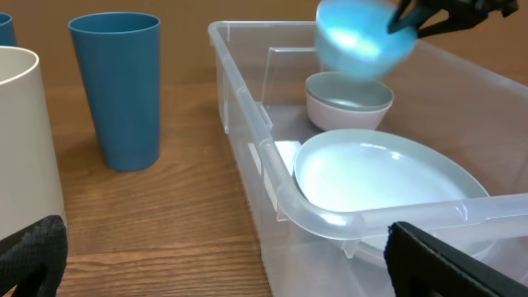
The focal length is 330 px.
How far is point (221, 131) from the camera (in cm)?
46.3
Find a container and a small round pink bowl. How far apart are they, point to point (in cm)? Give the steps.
Container: at (465, 111), depth ≈ 35.5 cm
Small round pink bowl: at (349, 102), depth ≈ 45.1 cm
Gap in the image plane ≈ 9.3 cm
Depth gap = 45.1 - 35.5 = 9.6 cm
Distance = sqrt(gap in the image plane^2 + depth gap^2) = sqrt(9.3^2 + 9.6^2) = 13.4 cm
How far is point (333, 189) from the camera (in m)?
0.34
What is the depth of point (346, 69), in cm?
39.6
